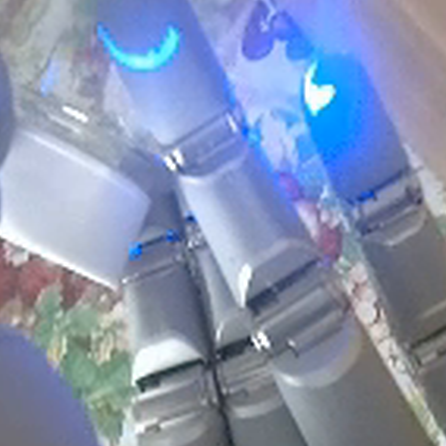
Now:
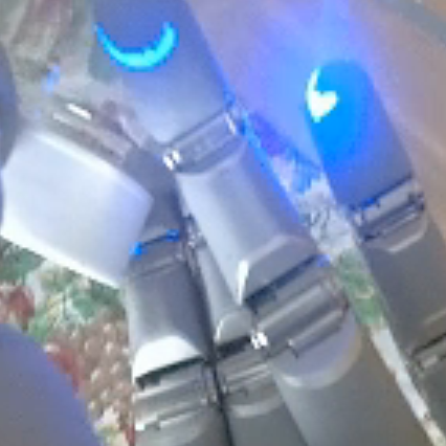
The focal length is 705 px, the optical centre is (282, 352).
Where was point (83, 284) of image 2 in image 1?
hidden
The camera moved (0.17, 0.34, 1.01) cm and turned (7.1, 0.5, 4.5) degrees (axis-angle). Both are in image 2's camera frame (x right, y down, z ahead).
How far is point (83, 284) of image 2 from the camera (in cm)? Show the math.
Same point in image 1: hidden, so can't triangulate
Depth by eye ≈ 62.7 cm
